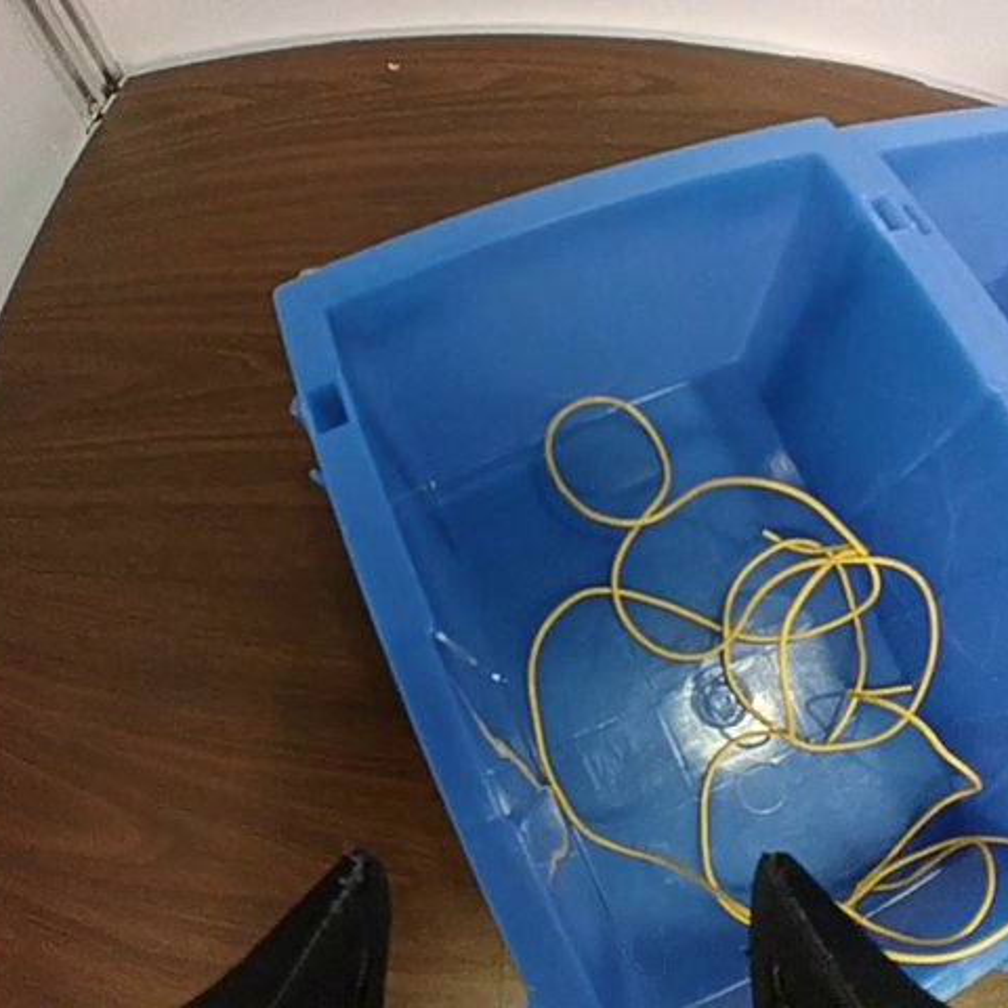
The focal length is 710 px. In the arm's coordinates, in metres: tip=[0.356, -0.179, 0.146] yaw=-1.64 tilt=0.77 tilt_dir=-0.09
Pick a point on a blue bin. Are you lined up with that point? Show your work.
Blue bin: at (750, 284)
Where the gripper would land, going straight down: (567, 868)
Offset right in the picture ≈ 0.059 m
Offset up in the picture ≈ 0.161 m
Picture right, in the arm's axes = (cos(yaw), sin(yaw)) = (cos(-1.64), sin(-1.64)) = (-0.069, -0.998)
Picture up, in the arm's axes = (-sin(yaw), cos(yaw)) = (0.998, -0.069)
Move = offset right × picture right + offset up × picture up = 0.059 × (-0.069, -0.998) + 0.161 × (0.998, -0.069) = (0.157, -0.070) m
Target = tip + move = (0.356, -0.179) + (0.157, -0.070) = (0.513, -0.249) m
Length of the move = √(0.157² + (-0.070)²) = 0.172 m
Lined up (within 0.02 m)? 0.172 ≥ 0.02, so no
